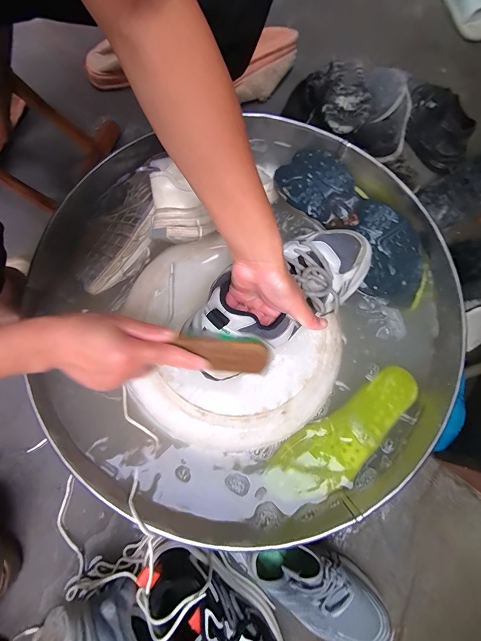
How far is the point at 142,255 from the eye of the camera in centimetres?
47.3

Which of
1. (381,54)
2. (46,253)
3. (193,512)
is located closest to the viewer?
(193,512)

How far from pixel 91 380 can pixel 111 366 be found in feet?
0.109

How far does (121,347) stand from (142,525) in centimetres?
22.0

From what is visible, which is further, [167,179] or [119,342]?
[167,179]

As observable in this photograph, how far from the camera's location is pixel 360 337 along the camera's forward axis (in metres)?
0.457

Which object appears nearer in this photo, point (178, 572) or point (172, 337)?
point (172, 337)

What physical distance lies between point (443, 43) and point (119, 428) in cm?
112.2

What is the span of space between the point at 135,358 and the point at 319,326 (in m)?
0.216

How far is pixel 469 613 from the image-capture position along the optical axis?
52.0 cm

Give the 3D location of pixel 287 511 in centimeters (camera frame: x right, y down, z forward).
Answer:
(5.8, 24.1, 40.0)

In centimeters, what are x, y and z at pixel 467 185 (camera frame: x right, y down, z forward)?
(43.7, -26.3, 61.3)

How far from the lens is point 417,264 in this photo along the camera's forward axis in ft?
1.544

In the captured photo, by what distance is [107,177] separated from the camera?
1.673 feet

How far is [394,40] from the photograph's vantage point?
78.6 centimetres

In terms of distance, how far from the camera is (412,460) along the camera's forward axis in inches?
16.34

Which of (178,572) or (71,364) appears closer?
(71,364)

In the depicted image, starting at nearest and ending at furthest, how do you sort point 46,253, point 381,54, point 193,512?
point 193,512
point 46,253
point 381,54

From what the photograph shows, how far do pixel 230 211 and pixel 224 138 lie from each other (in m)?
0.064

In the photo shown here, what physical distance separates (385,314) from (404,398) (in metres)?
0.120

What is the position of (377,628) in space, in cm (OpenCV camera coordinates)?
(19.6, 44.2, 46.3)

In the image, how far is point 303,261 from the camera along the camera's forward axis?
0.406m

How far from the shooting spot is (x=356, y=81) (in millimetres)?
606
